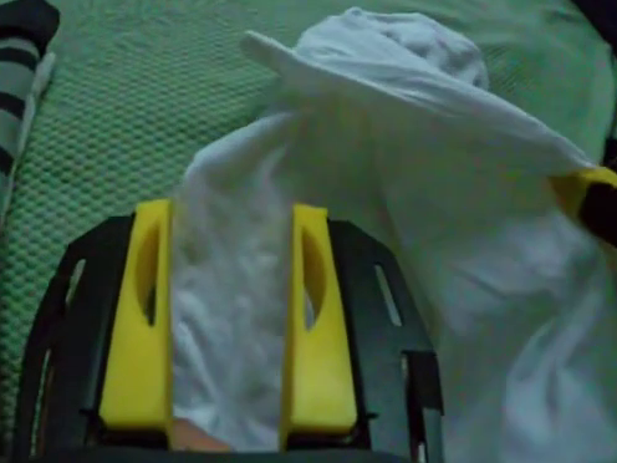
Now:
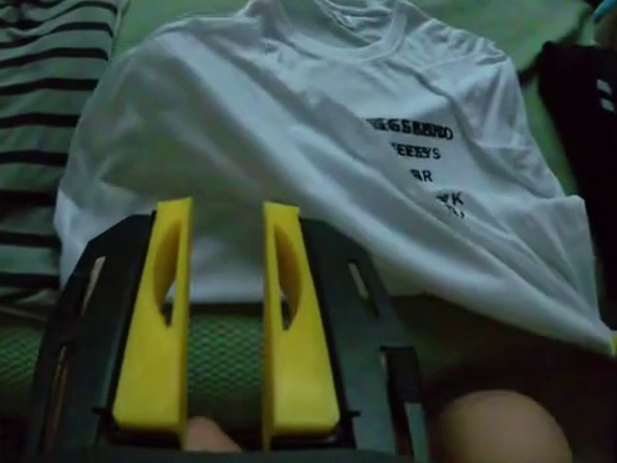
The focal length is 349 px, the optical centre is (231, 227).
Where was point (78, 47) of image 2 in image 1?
out of view
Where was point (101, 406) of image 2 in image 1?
on the gripper
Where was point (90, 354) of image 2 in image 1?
on the gripper
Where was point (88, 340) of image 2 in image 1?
on the gripper
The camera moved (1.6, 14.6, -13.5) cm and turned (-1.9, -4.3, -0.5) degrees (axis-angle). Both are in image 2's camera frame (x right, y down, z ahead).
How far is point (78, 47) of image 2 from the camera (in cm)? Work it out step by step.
In image 1: out of view, so can't triangulate
Depth by eye ≈ 27.1 cm
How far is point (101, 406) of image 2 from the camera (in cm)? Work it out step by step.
In image 1: it moves with the camera, so can't triangulate
Depth by eye ≈ 6.2 cm
